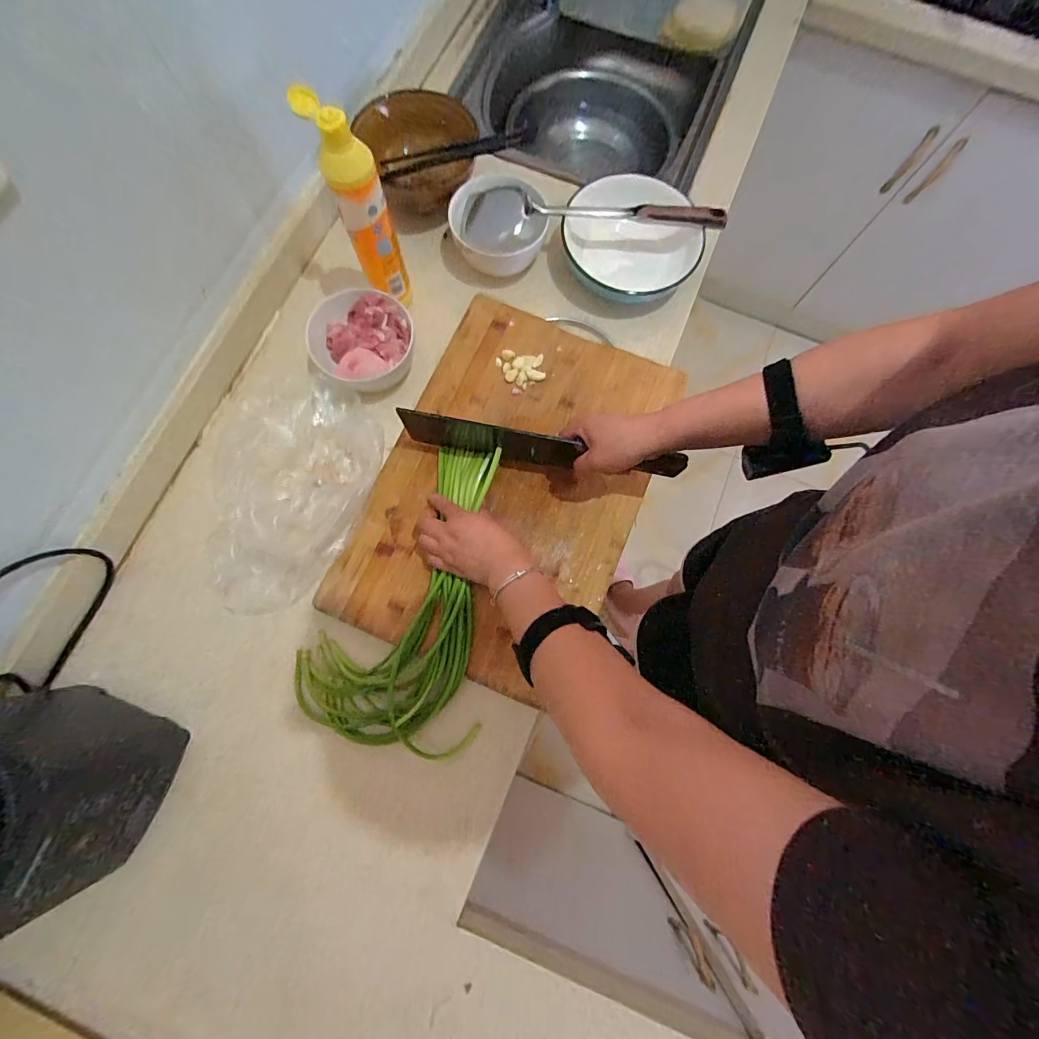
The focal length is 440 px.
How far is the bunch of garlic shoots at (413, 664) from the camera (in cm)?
52.2
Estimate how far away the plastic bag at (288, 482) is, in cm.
52.3
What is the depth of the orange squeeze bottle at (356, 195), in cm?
50.5
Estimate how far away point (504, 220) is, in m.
0.58
